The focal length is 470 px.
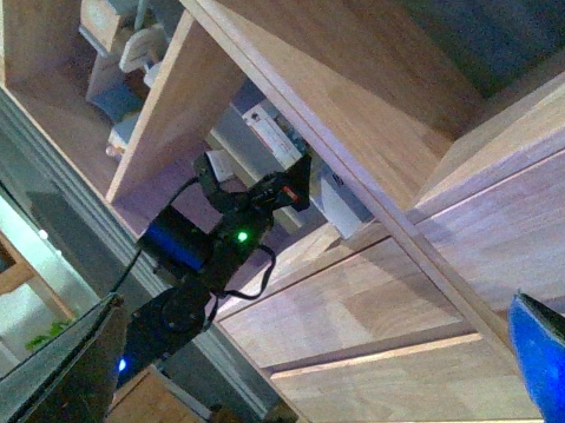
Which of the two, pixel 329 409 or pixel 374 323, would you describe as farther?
pixel 329 409

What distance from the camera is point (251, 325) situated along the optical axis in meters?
0.879

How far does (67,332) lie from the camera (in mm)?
83

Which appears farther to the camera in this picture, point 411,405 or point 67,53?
point 67,53

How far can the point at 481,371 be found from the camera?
574mm

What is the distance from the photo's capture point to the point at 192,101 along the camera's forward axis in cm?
76.7

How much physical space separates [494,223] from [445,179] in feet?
0.231

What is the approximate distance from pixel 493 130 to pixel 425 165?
8.4 centimetres

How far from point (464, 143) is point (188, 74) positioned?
37.4cm

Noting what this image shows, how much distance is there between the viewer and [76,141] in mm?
956

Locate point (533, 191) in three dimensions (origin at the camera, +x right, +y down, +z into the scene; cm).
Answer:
(21.2, -1.7, 39.7)

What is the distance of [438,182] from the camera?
49.6cm

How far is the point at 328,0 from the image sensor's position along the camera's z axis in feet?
1.929

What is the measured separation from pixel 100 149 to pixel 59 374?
975mm

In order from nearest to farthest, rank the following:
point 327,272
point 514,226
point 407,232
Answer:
point 514,226 → point 407,232 → point 327,272

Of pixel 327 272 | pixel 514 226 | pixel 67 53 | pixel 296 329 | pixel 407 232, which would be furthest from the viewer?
pixel 67 53

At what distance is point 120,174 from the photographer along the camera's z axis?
2.760 feet

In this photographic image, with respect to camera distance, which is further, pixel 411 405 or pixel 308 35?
pixel 411 405

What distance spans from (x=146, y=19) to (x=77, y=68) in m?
0.389

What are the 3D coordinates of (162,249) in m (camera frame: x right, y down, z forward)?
(-0.134, 0.042, 0.520)

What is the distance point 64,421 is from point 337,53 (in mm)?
537

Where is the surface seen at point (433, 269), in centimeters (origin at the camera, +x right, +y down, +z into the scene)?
(16.6, 6.4, 51.9)

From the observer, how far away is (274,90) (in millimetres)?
505
